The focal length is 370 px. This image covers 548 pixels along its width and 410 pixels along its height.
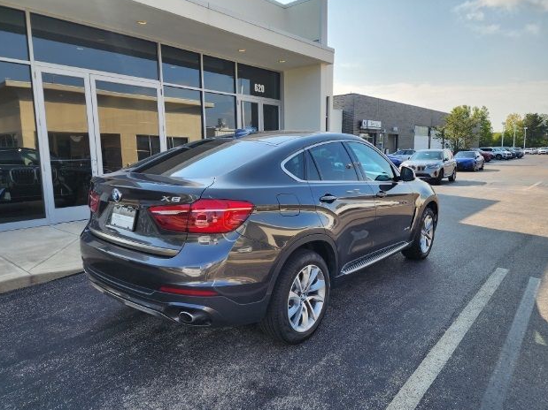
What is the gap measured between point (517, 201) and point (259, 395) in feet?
38.9

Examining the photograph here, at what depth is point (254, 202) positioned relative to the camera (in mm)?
2629

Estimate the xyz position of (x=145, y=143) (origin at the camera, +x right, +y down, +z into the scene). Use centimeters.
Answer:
(-312, -150, 897)

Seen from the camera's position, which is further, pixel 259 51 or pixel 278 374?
pixel 259 51

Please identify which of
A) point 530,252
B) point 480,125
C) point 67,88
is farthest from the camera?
point 480,125

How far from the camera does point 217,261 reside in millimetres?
2445

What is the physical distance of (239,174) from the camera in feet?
9.03

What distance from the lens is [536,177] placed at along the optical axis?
2056 cm

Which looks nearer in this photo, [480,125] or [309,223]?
[309,223]

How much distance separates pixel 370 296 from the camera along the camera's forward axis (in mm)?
4064

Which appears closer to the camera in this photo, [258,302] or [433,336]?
[258,302]

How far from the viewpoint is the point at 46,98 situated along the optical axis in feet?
23.7

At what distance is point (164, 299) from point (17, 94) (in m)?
6.56

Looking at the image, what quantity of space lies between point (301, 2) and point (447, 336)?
1210cm

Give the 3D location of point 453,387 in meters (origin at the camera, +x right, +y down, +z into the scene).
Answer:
(1.23, 1.25, 2.53)

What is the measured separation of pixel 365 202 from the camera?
3731 mm

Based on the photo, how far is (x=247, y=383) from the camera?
2.59 m

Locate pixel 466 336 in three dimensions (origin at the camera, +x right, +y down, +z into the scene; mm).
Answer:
(1662, 1137, 3190)

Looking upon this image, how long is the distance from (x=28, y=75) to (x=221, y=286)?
6.93m

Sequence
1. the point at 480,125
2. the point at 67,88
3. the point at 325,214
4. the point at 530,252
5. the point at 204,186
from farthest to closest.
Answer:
the point at 480,125, the point at 67,88, the point at 530,252, the point at 325,214, the point at 204,186

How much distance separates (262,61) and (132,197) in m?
9.37

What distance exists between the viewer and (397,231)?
440 centimetres

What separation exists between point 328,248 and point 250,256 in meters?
0.97
